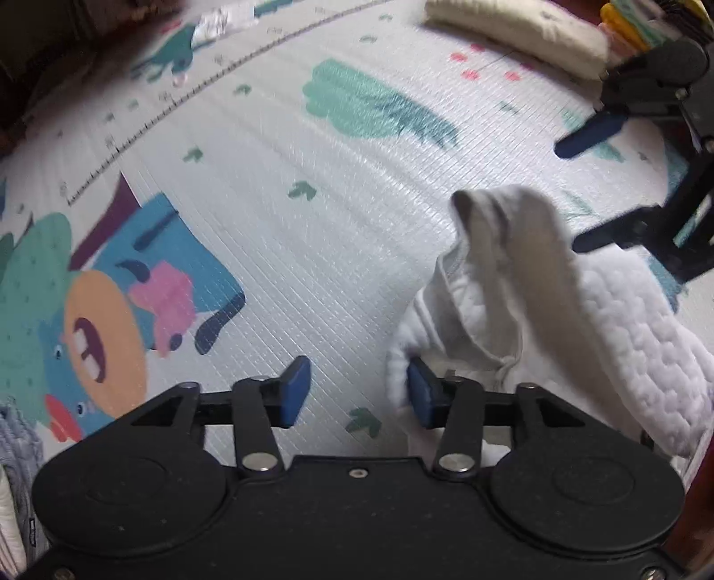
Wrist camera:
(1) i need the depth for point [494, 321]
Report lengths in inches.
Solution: 7.3 in.
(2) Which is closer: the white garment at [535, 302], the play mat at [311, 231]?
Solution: I'd say the white garment.
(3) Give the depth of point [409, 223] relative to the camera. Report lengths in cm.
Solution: Looks like 27.2 cm.
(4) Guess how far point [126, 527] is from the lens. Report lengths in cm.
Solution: 3.3 cm, roughly.
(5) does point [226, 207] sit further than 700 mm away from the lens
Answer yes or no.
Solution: No.
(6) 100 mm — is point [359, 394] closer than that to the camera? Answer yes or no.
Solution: No.
